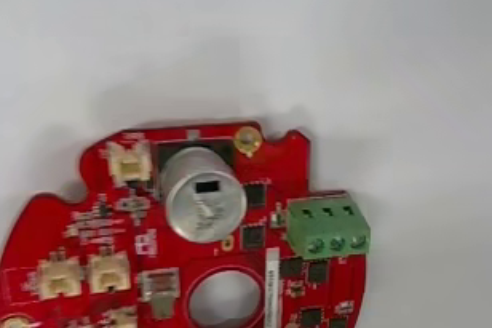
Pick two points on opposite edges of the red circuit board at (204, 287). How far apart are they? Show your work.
Physical size ≈ 9.0 cm
Edge pixels: (3, 252), (358, 314)
Apparent size = √((358 - 3)² + (314 - 252)²) = 360 px
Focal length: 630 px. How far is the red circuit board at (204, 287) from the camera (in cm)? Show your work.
Distance from the camera = focal length × physical size / apparent size = 630 × 9.0 / 360 = 15.8 cm
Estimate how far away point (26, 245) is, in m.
0.138
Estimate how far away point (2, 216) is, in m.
0.146
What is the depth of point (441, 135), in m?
0.150
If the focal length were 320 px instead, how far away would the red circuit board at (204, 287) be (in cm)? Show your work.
Distance from the camera = focal length × physical size / apparent size = 320 × 9.0 / 360 = 8.0 cm
